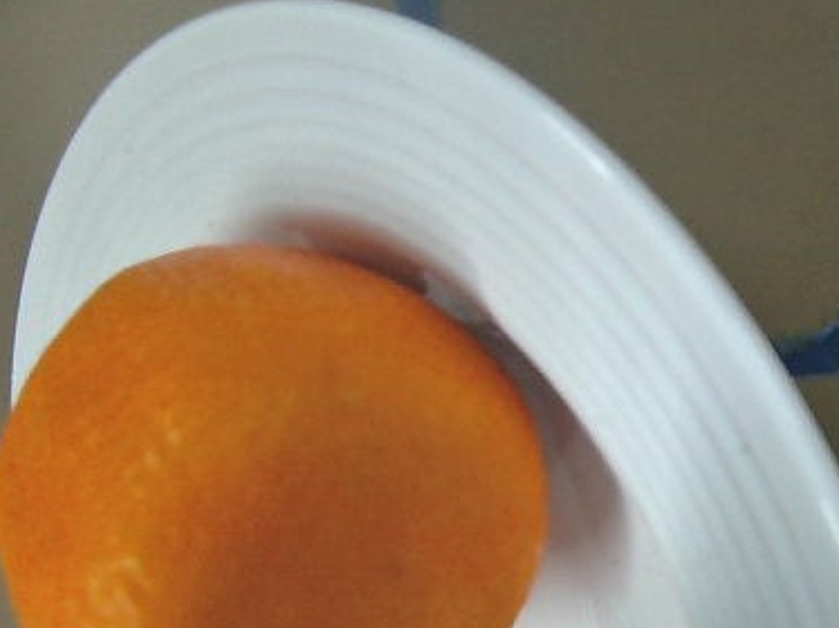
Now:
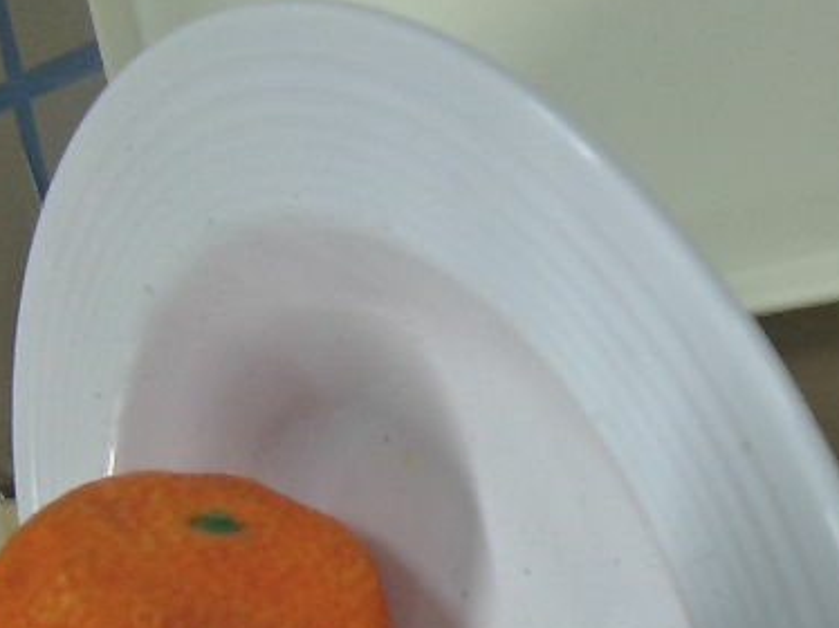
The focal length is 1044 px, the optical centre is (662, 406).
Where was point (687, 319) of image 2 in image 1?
moved
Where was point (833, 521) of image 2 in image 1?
moved
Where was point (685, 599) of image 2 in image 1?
moved
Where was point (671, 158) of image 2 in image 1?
out of view
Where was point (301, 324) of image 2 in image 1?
out of view
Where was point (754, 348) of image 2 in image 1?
moved
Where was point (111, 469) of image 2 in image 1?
out of view
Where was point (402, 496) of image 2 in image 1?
out of view
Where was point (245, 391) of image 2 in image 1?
out of view
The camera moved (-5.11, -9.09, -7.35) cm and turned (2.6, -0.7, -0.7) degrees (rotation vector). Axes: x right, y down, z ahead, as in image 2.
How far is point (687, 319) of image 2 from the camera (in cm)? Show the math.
In image 1: it moved, so can't triangulate
Depth ~ 11.7 cm
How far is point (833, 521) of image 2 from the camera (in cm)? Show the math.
In image 1: it moved, so can't triangulate
Depth ~ 10.7 cm
